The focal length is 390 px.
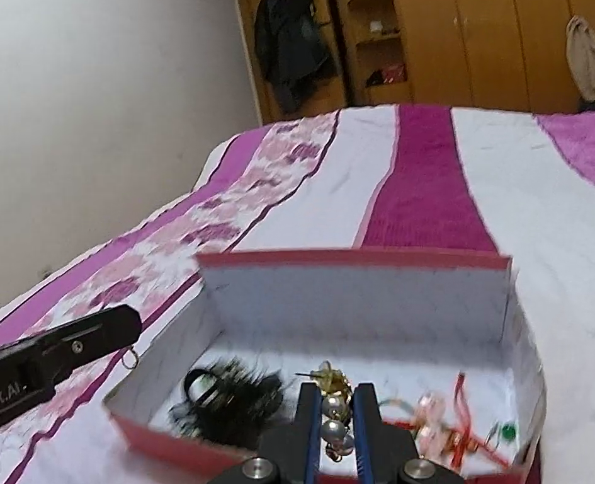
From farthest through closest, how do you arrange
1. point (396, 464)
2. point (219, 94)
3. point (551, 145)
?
point (219, 94)
point (551, 145)
point (396, 464)

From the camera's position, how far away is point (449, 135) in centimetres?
105.0

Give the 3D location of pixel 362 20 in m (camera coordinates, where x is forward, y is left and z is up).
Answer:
(2.678, -0.466, 1.776)

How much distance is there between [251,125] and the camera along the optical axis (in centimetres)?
322.1

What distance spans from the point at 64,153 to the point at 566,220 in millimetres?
1966

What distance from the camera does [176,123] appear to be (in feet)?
7.79

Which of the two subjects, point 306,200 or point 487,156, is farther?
point 487,156

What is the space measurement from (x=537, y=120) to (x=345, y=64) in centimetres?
214.4

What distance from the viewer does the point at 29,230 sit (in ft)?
4.74

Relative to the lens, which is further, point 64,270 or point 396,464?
point 64,270

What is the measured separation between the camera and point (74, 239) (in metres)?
1.67

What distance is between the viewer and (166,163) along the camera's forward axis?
7.523 ft

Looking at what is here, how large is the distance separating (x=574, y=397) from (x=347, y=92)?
3027 millimetres

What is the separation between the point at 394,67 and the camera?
2.55 metres

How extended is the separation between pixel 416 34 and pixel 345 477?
2.63m

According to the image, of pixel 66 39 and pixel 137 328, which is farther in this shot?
pixel 66 39

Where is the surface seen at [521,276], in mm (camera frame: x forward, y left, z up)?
(354, -233, -30)

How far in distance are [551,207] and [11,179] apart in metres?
1.88

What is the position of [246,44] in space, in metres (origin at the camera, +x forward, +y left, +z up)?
(3.125, 0.482, 1.776)

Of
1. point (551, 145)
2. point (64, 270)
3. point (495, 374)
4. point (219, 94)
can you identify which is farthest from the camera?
point (219, 94)

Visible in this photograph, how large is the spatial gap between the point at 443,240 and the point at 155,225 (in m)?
0.68

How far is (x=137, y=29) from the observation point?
200.5cm

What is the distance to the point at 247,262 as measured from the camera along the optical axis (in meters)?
0.33
